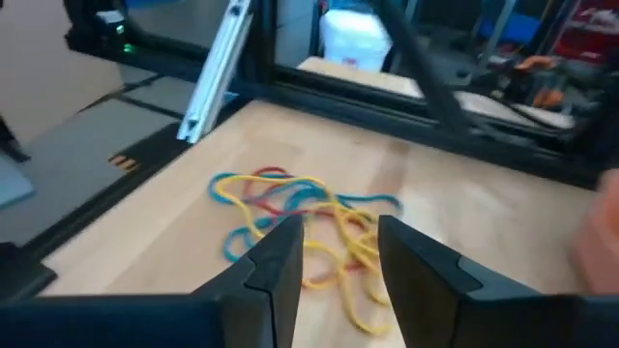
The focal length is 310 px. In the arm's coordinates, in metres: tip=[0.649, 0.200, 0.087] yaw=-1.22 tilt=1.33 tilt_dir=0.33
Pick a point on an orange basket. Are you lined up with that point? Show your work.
Orange basket: at (596, 246)
Spot straight below the gripper: (317, 347)
Error right in the image ~ 0.172 m
Error up in the image ~ 0.057 m
Image right, in the arm's axes = (cos(yaw), sin(yaw)) = (cos(-1.22), sin(-1.22)) = (0.344, -0.939)
Image up, in the arm's axes = (-sin(yaw), cos(yaw)) = (0.939, 0.344)
Move = error right * image right + error up * image up = 0.172 * (0.344, -0.939) + 0.057 * (0.939, 0.344) = (0.113, -0.142) m
New position = tip + move = (0.649, 0.200) + (0.113, -0.142) = (0.762, 0.058) m
Distance to move = sqrt(0.113**2 + (-0.142)**2) = 0.181 m
Lined up (within 0.02 m)? 0.181 >= 0.02, so no
